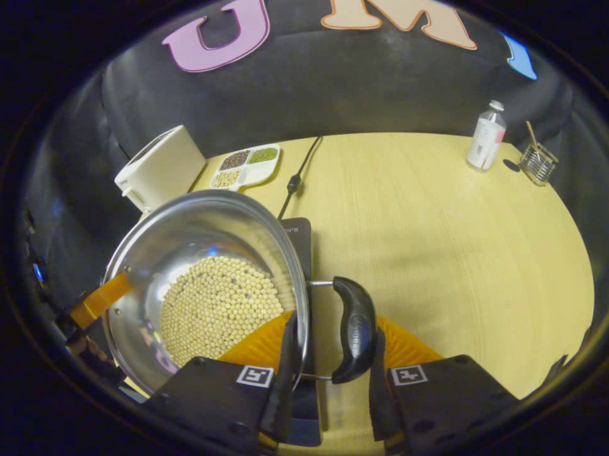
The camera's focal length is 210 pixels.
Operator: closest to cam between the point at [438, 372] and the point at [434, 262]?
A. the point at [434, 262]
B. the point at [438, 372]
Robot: B.
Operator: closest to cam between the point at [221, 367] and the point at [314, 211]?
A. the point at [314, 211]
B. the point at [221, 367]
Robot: B.
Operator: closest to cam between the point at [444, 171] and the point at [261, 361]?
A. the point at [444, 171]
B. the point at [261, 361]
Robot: B.
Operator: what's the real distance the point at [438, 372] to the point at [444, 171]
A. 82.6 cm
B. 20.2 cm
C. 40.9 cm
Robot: C.
